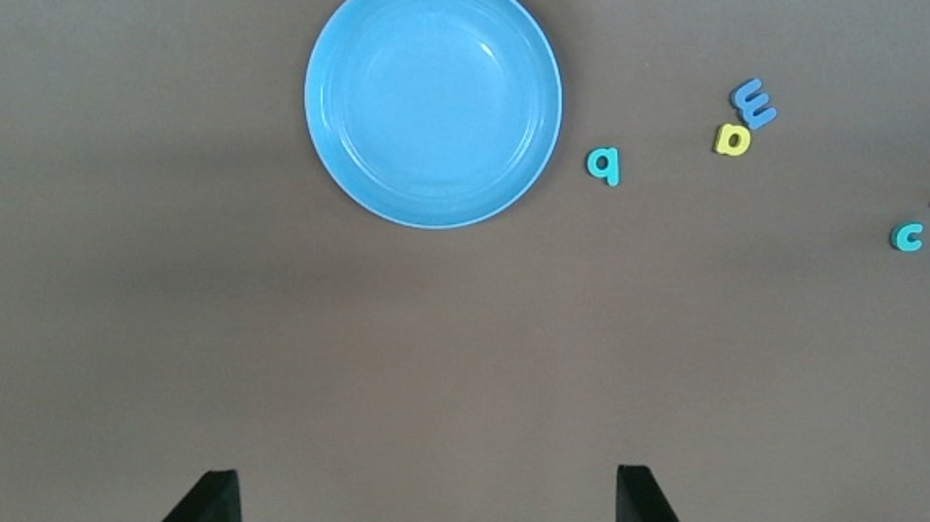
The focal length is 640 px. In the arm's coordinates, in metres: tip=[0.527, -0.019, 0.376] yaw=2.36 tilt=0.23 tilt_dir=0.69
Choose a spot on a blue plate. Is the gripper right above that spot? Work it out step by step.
Blue plate: at (436, 84)
Spot straight below the gripper: (468, 171)
Gap right in the image ≈ -0.024 m
Gap up in the image ≈ 0.069 m
Image right, in the arm's axes = (cos(yaw), sin(yaw)) = (cos(2.36), sin(2.36)) = (-0.710, 0.704)
Image up, in the arm's axes = (-sin(yaw), cos(yaw)) = (-0.704, -0.710)
Move = gap right × image right + gap up × image up = -0.024 × (-0.710, 0.704) + 0.069 × (-0.704, -0.710) = (-0.032, -0.066) m
New position = tip + move = (0.527, -0.019) + (-0.032, -0.066) = (0.495, -0.085) m
Distance to move = √((-0.032)² + (-0.066)²) = 0.073 m
Lined up (within 0.02 m)? 0.073 ≥ 0.02, so no
